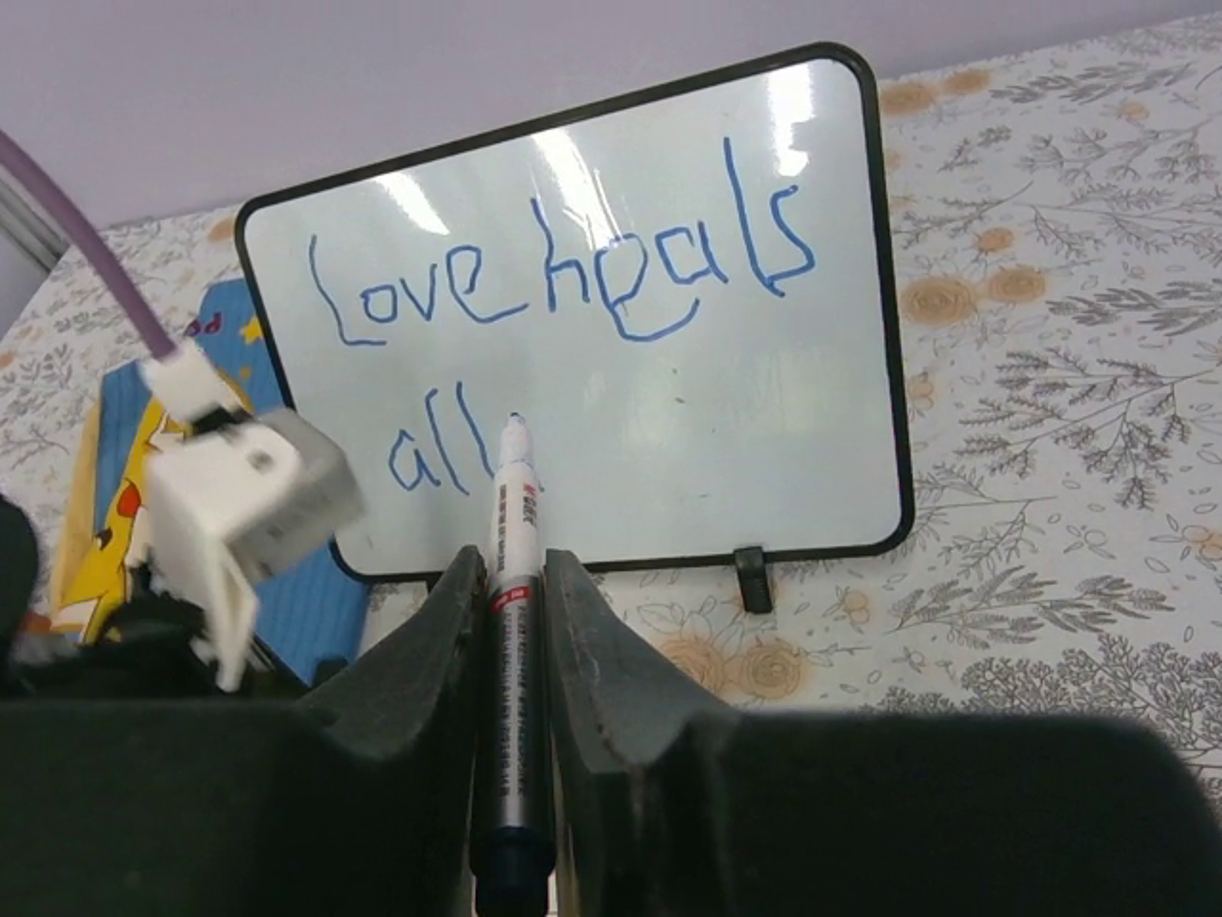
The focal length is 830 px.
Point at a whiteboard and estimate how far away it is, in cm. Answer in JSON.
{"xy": [608, 268], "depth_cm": 35.8}
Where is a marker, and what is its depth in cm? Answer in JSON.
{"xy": [512, 816], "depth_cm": 9.3}
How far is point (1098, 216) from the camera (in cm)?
46.6
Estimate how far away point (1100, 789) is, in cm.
3.2
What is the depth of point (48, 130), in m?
0.809
